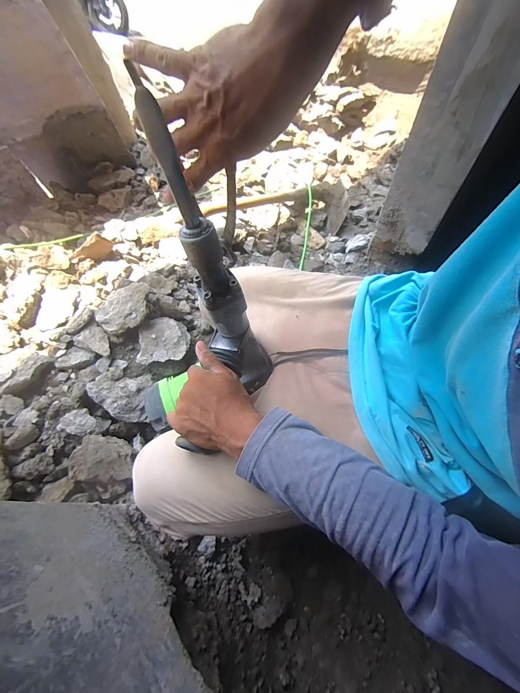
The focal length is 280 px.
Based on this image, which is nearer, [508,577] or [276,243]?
[508,577]

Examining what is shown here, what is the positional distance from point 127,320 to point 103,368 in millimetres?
120

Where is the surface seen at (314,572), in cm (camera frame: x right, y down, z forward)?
(10.8, 45.1, 56.2)

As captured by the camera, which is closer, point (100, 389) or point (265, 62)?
point (265, 62)

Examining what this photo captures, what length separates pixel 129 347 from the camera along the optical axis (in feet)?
2.144

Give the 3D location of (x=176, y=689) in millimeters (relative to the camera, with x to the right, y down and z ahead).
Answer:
(-87, 359, 295)

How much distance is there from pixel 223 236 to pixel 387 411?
315mm

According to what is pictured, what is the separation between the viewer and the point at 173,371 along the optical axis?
64.4 cm

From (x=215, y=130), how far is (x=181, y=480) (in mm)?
396

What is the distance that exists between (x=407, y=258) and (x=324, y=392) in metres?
0.563

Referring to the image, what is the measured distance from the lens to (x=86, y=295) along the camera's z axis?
0.709 metres

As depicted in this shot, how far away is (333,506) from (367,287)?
31.9 cm

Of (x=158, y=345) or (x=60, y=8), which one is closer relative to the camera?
(x=158, y=345)

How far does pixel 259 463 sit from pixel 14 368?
1.965 feet

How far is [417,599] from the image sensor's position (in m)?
0.269

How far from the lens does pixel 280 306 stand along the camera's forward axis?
0.523 meters

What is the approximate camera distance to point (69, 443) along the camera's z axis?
568 mm

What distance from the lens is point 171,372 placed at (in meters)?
0.644

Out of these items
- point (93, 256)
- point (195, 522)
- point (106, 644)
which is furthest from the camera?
point (93, 256)

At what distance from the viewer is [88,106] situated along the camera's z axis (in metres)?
1.075

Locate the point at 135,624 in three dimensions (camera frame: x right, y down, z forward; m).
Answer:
(-0.142, 0.318, 0.321)

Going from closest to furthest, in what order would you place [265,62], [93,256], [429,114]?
[265,62] < [429,114] < [93,256]

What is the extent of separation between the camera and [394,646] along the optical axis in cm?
50.0
